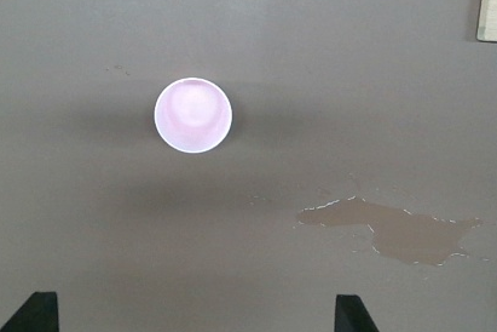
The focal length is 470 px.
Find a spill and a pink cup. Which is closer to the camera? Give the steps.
Spill: at (409, 238), depth ≈ 59.8 cm
Pink cup: at (194, 113), depth ≈ 53.7 cm
Comparison: 53.7 < 59.8
Answer: pink cup
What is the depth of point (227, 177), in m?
0.567
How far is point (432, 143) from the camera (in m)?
0.574
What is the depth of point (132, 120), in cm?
54.6
